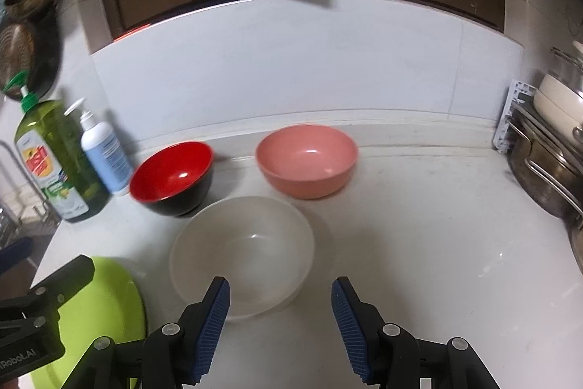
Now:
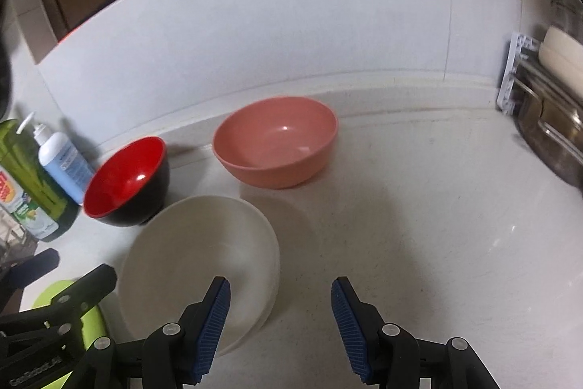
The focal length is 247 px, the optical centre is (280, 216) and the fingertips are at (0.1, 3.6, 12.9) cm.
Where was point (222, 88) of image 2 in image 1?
[262, 109]
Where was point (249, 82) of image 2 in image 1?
[286, 108]
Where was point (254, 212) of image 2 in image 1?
[296, 214]
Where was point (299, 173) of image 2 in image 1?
[323, 189]
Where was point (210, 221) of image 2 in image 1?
[254, 218]
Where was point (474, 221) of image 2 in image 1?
[464, 242]
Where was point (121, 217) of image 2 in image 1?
[159, 209]
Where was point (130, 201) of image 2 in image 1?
[176, 194]
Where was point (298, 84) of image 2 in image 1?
[326, 115]
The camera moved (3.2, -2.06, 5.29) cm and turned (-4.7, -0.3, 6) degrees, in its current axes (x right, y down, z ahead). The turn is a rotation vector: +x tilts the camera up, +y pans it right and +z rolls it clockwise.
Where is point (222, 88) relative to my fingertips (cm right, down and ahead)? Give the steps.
Match in image 1: (262, 109)
Lens distortion: too large to triangulate
Estimated depth ≈ 28.3 cm
Right of the camera ≈ -7.5 cm
Down from the camera ≈ -16.5 cm
From the fingertips = (right, down, depth) − fingertips = (-7.5, -16.5, 28.3) − (0.1, 3.6, 12.9) = (-7.6, -20.1, 15.4) cm
Between the fingers? no
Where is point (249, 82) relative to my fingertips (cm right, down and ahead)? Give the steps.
Match in image 1: (286, 108)
Lens distortion: too large to triangulate
Estimated depth ≈ 28.1 cm
Right of the camera ≈ -4.0 cm
Down from the camera ≈ -17.0 cm
From the fingertips = (right, down, depth) − fingertips = (-4.0, -17.0, 28.1) − (0.1, 3.6, 12.9) = (-4.1, -20.6, 15.2) cm
Between the fingers? no
